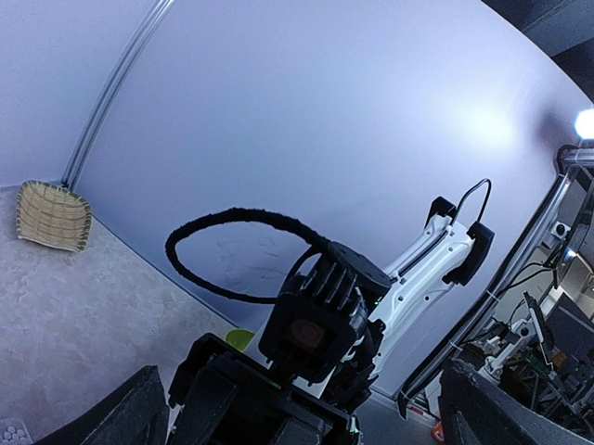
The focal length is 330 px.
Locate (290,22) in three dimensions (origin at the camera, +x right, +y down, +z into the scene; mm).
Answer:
(-15, -436, 623)

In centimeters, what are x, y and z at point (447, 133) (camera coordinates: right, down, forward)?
(31.6, -18.8, 62.8)

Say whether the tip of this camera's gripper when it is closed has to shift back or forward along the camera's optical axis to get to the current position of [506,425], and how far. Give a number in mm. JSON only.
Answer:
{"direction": "back", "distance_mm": 39}

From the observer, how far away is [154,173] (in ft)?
2.326

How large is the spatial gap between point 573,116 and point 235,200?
849 millimetres

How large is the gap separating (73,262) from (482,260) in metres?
0.659

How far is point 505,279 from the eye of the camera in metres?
0.638

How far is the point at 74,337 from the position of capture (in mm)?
364

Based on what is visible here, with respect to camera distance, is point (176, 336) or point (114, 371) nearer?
point (114, 371)

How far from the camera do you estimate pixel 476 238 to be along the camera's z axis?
0.390 meters

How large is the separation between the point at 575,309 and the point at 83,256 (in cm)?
468.7

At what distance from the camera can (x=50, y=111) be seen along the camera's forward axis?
0.543 metres

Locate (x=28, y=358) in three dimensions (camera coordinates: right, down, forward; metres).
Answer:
(-0.331, 0.166, 0.282)

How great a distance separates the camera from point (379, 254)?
684 millimetres

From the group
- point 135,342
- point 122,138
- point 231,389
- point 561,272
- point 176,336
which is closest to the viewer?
point 231,389

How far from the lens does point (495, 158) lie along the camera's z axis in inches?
24.52

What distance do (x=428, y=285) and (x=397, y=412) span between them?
501 mm

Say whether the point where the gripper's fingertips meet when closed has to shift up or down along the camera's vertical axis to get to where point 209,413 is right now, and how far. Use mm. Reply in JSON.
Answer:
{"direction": "down", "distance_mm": 36}

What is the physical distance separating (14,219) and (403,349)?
0.878 m

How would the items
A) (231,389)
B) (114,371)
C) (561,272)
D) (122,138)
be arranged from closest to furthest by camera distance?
(231,389) → (114,371) → (561,272) → (122,138)

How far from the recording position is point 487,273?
664mm

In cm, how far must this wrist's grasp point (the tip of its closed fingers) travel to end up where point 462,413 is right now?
5.1

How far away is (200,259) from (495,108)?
74.8 cm

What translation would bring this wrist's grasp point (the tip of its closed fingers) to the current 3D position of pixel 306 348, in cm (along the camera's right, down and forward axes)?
(0.2, 0.1, 3.5)

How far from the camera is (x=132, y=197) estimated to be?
0.725 metres

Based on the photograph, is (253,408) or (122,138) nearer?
(253,408)

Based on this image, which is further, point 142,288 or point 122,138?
point 122,138
